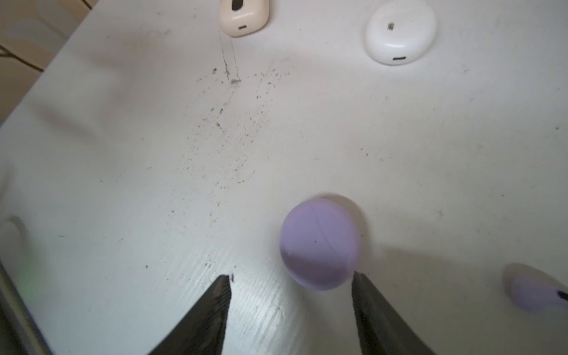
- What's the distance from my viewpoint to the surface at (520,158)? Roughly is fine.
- ~118 millimetres
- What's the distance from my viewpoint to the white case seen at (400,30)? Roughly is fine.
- ~148 millimetres
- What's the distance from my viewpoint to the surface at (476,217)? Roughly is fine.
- ~115 millimetres
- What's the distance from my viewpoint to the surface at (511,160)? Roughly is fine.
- ~119 millimetres
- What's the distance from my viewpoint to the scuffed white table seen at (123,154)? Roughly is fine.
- ~208 millimetres
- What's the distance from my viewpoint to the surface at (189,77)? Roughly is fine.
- ~217 millimetres
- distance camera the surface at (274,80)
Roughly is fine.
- ~183 millimetres
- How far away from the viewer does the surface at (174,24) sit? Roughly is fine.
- ~255 millimetres
